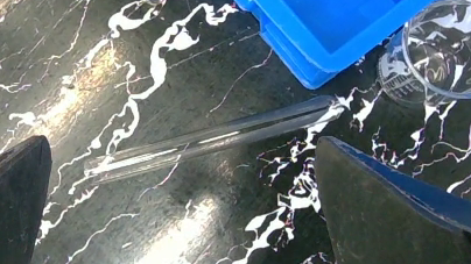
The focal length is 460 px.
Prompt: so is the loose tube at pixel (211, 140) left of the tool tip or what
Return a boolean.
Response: false

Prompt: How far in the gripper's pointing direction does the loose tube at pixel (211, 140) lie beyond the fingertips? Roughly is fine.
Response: 0.10 m

